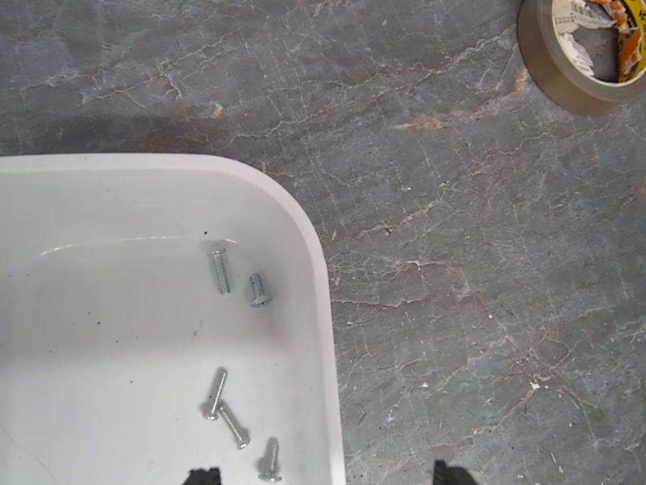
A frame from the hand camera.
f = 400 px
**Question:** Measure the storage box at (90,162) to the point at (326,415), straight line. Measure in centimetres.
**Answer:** approx. 12.4 cm

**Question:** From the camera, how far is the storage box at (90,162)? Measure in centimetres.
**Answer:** approx. 14.8 cm

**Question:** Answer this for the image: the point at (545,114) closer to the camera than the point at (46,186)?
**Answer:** no

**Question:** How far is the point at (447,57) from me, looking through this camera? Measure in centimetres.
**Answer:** approx. 26.7 cm

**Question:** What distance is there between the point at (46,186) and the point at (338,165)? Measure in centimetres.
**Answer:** approx. 14.4 cm

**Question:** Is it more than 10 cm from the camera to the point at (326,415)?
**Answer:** yes

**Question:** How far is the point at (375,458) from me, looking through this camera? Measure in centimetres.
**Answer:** approx. 21.1 cm

